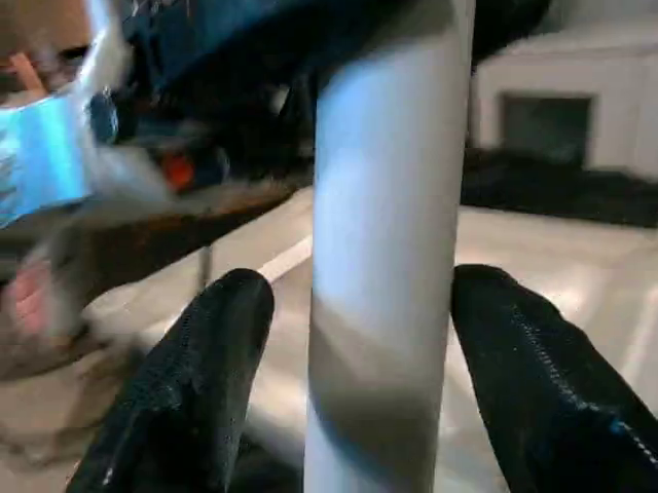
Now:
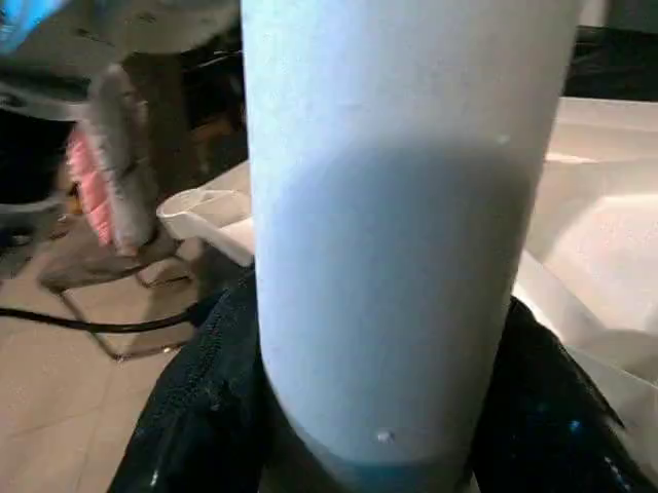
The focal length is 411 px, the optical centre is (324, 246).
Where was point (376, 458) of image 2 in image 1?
out of view
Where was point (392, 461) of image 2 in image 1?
out of view
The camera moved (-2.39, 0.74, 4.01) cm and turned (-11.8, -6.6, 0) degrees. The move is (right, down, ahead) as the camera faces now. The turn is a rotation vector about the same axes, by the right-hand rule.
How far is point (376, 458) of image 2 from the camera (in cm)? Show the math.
Same point in image 1: out of view, so can't triangulate
Estimated depth ≈ 6.6 cm
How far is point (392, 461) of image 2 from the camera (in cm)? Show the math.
Same point in image 1: out of view, so can't triangulate
Estimated depth ≈ 6.6 cm
